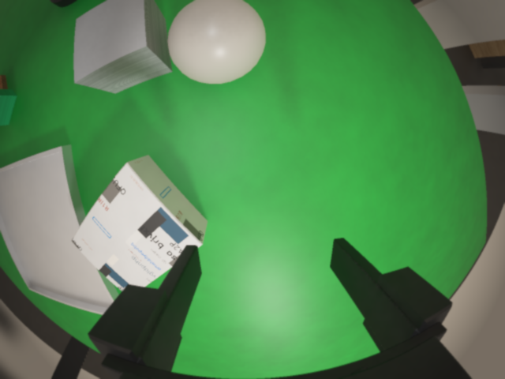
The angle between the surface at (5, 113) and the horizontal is 90 degrees.
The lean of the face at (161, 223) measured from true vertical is 90 degrees.
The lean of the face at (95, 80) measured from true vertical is 0 degrees.
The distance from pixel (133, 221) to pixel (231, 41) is 0.137 m.
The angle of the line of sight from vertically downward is 18 degrees.
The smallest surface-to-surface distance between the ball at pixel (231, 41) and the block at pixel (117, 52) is 0.008 m.
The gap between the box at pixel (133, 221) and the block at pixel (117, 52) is 0.066 m.
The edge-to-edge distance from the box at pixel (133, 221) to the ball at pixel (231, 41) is 0.072 m.
